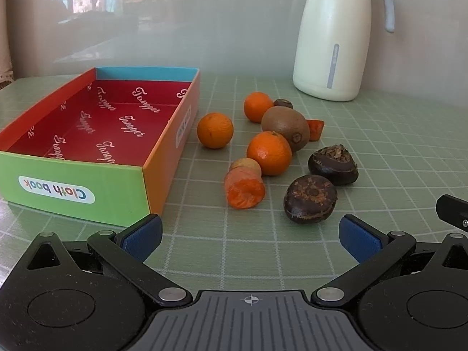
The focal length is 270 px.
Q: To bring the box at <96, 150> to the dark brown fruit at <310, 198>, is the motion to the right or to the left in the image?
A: right
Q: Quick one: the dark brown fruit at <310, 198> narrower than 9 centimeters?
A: Yes
